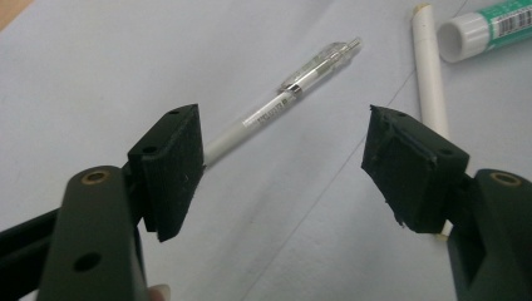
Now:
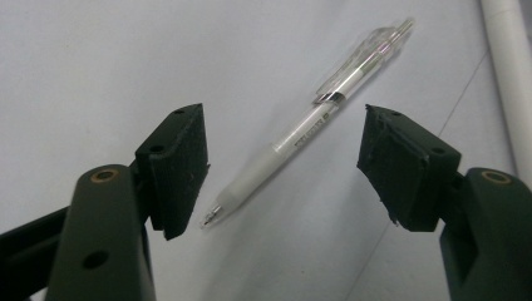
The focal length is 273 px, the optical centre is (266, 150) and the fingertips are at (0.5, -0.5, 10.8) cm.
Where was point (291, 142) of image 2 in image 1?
[256, 118]
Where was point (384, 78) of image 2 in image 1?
[336, 80]
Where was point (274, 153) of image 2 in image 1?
[241, 125]
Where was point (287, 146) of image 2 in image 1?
[252, 121]
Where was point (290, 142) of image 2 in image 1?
[255, 118]
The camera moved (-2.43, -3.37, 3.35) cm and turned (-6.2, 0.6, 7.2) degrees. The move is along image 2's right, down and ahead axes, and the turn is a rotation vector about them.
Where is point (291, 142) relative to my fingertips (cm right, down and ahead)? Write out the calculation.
Same point in image 1: (256, 118)
Lens distortion: small
Without the rotation = (256, 118) rotated by (6.2, -0.6, -7.2) degrees = (247, 89)
Parallax in y = 89 - 142 = -53 px
Pixels from centre = 89 - 150 = -61 px
Depth = (focal length × move down - pixels from centre × move ahead) / parallax = (273 × (-3.37) - (-61) × 3.35) / (-53) = (-920.01 - (-204.35)) / (-53) = -715.66 / (-53) = 13.5 cm
Right of the camera = (x - centre x) × depth / focal length = (291 - 266) × 13.5 / 273 = 1.2 cm
Down from the camera = (y - centre y) × depth / focal length = (142 - 150) × 13.5 / 273 = -0.4 cm
Offset = (right, down, depth) - fingertips = (1.2, -0.4, 13.5) - (0.5, -0.5, 10.8) = (0.7, 0.1, 2.7) cm
Between the fingers? no
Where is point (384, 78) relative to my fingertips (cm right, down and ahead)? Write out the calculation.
Same point in image 1: (336, 80)
Lens distortion: small
Without the rotation = (336, 80) rotated by (6.2, -0.6, -7.2) degrees = (324, 39)
Parallax in x = 324 - 384 = -60 px
Pixels from centre = 324 - 266 = 58 px
Depth = (focal length × move right - pixels from centre × move ahead) / parallax = (273 × (-2.43) - 58 × 3.35) / (-60) = (-663.39 - 194.3) / (-60) = -857.69 / (-60) = 14.3 cm
Right of the camera = (x - centre x) × depth / focal length = (384 - 266) × 14.3 / 273 = 6.2 cm
Down from the camera = (y - centre y) × depth / focal length = (78 - 150) × 14.3 / 273 = -3.8 cm
Offset = (right, down, depth) - fingertips = (6.2, -3.8, 14.3) - (0.5, -0.5, 10.8) = (5.7, -3.3, 3.5) cm
Between the fingers? no
